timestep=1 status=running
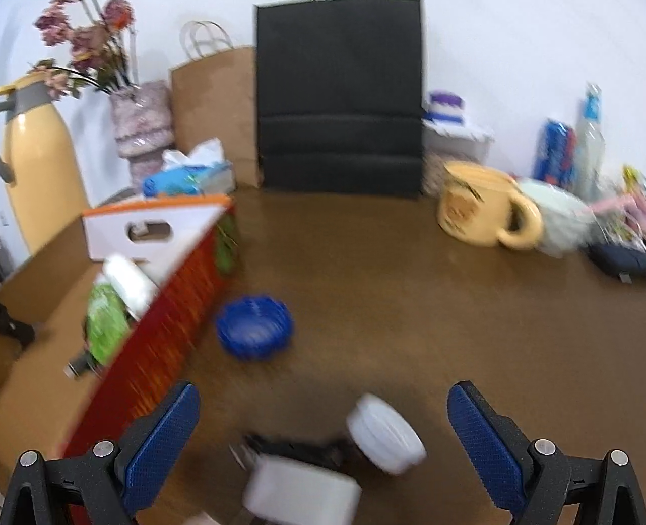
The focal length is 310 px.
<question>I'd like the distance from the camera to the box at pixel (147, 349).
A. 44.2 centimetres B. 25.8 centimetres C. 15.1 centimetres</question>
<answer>C</answer>
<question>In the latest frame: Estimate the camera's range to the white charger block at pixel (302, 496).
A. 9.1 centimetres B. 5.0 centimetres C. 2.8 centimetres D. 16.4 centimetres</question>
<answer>A</answer>
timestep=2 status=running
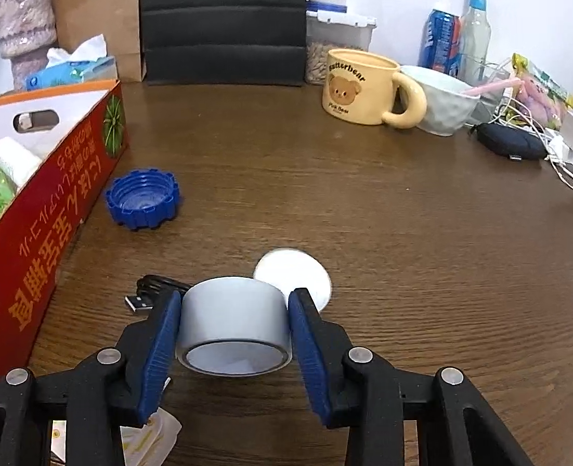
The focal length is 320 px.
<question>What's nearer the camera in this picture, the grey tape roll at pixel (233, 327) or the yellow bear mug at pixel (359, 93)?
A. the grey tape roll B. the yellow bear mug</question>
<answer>A</answer>
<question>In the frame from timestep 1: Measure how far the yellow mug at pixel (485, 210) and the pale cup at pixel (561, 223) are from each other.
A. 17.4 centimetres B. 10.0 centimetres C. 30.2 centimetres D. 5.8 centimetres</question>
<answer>B</answer>
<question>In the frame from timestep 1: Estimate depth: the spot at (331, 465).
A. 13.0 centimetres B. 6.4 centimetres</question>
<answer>A</answer>
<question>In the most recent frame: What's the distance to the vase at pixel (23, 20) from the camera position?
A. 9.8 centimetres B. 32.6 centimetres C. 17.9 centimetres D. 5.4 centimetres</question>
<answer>B</answer>
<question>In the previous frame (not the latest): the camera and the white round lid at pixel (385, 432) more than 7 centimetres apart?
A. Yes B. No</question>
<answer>A</answer>
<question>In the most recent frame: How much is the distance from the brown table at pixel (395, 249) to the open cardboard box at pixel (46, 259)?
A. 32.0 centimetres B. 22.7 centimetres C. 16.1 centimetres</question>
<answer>B</answer>
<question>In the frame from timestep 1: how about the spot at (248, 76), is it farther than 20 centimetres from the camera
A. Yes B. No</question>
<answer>A</answer>
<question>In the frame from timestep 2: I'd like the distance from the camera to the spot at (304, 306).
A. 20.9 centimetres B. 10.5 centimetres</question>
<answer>B</answer>
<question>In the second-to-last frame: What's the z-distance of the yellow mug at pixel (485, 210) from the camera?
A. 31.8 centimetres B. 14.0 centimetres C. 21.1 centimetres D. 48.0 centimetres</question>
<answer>A</answer>
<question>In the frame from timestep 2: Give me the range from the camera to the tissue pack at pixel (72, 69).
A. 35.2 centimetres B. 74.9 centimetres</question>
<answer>A</answer>
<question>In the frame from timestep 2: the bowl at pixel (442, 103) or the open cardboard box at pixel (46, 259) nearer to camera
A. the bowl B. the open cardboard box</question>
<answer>B</answer>
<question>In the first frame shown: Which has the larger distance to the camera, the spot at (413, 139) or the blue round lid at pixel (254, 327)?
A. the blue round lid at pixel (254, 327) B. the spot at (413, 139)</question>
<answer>B</answer>
